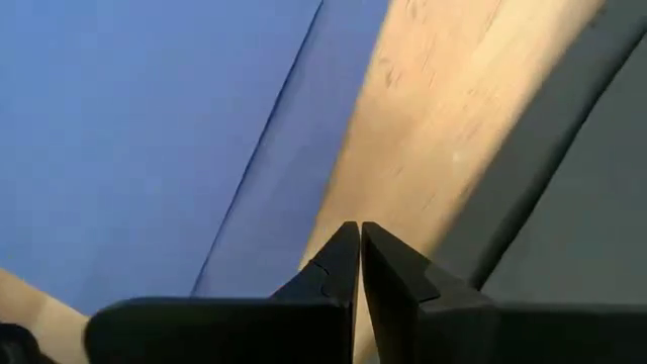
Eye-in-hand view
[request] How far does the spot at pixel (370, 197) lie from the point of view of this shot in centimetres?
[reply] 12.4 cm.
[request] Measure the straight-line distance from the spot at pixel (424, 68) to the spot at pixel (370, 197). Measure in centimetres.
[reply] 5.0 cm.
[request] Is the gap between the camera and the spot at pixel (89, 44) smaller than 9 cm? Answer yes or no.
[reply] No.
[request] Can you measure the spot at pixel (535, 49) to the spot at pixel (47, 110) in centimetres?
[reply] 18.5 cm.
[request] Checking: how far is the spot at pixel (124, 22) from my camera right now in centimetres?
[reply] 12.2 cm.
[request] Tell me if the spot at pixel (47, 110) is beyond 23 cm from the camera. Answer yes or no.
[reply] No.
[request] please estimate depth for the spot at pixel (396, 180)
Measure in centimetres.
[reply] 12.4 cm.
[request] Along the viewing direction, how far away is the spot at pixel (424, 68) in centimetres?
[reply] 11.6 cm.
